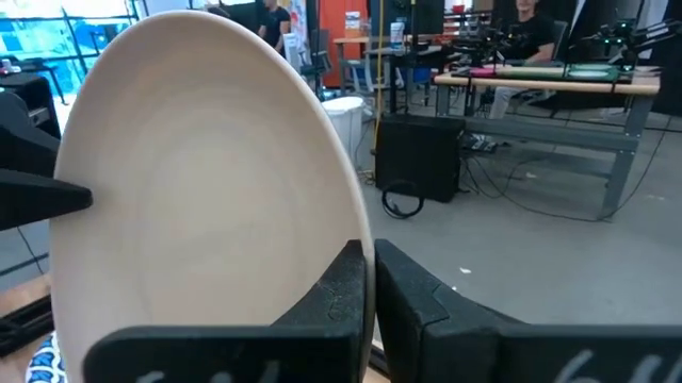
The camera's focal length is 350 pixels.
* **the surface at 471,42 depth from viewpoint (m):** 2.52
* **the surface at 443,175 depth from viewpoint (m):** 2.36
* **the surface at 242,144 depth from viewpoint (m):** 0.15
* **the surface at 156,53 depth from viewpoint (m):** 0.14
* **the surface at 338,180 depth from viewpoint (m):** 0.12
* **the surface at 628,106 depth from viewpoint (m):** 2.03
